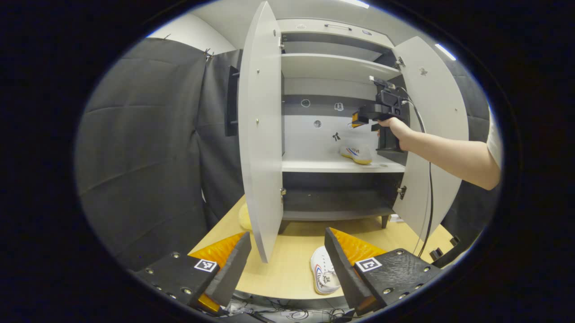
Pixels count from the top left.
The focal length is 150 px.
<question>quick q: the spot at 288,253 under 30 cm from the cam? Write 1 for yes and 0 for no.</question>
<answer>0</answer>
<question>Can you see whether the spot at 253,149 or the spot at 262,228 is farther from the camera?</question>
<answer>the spot at 262,228</answer>
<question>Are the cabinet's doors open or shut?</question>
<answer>They're open.</answer>
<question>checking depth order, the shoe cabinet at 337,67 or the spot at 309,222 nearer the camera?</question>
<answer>the shoe cabinet at 337,67</answer>
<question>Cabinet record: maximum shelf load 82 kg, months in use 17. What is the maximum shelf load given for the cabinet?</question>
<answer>82 kg</answer>
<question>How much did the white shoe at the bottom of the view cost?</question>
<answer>The photo doesn't show what the shoe cost, so I can't tell.</answer>
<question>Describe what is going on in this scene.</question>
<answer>A person's arm reaches in from the right, holding a black and orange handheld gripper near a white shoe inside a white and grey cabinet. Another white shoe lies below, on a light wooden surface between the orange and black jaws in the foreground. Dark curtains hang on the left.</answer>
